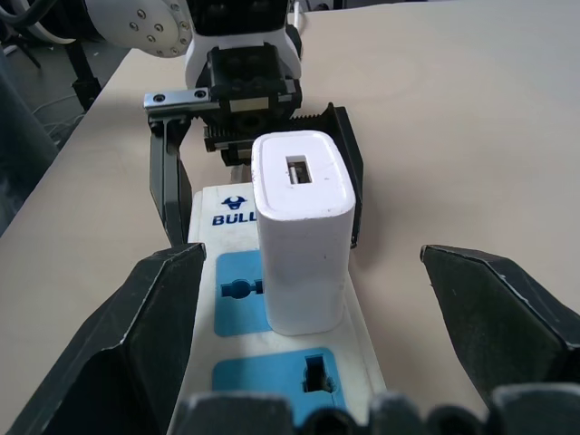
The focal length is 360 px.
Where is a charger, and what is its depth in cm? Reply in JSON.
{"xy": [301, 237], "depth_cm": 8.6}
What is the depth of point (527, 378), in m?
0.064
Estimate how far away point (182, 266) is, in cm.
8.7
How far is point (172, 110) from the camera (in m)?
0.166
